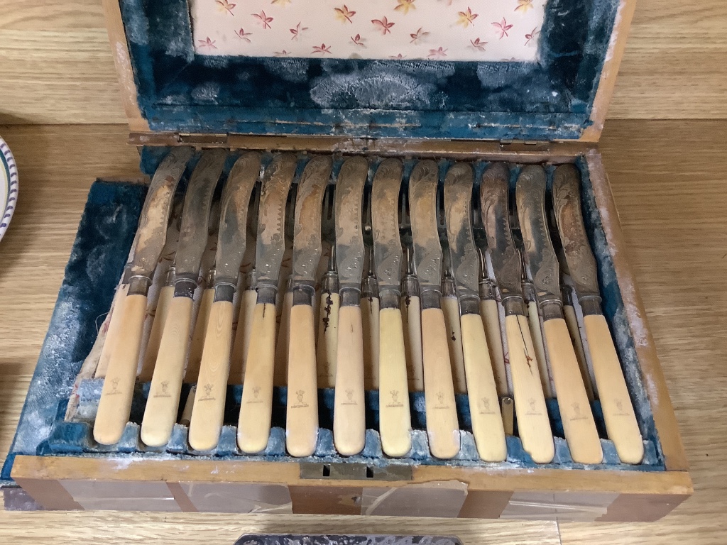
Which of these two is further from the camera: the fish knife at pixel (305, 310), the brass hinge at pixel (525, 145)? brass hinge
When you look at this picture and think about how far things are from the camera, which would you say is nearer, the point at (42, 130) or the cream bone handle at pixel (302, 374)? cream bone handle at pixel (302, 374)
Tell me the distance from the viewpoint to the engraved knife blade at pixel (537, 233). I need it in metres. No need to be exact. 0.58
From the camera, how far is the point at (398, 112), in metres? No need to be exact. 0.61
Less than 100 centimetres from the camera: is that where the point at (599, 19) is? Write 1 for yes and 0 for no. 1
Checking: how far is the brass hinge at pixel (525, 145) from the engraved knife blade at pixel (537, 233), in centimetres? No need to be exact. 8
